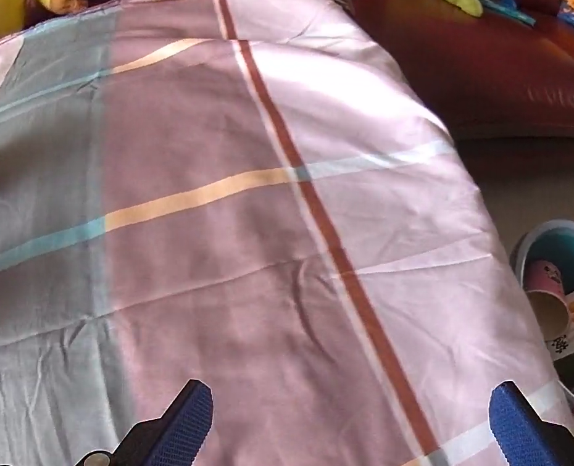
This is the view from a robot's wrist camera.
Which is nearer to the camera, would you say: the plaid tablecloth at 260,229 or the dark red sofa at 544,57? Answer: plaid tablecloth
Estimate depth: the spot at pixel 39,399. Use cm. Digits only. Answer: 16.9
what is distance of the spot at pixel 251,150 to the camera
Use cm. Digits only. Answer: 27.9
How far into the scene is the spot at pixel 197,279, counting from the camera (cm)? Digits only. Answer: 21.8
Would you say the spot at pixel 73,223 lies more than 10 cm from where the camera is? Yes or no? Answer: Yes
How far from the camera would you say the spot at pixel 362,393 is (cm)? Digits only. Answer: 18.4
